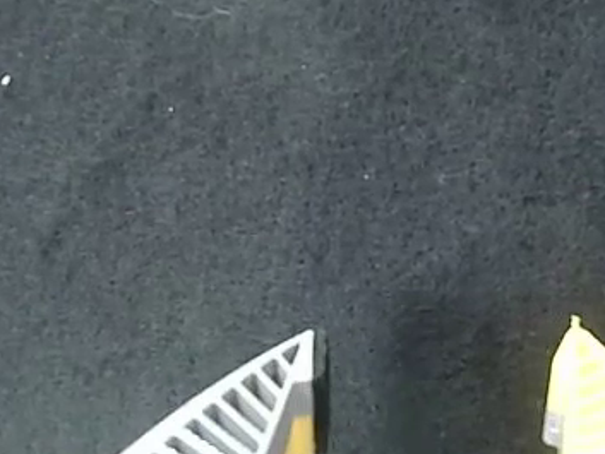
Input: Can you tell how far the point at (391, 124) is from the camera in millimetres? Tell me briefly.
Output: About 142 mm from the camera.
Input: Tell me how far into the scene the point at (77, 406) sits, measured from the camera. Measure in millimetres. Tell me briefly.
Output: Depth: 160 mm.
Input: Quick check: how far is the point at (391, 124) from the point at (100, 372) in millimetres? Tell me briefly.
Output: Approximately 76 mm.
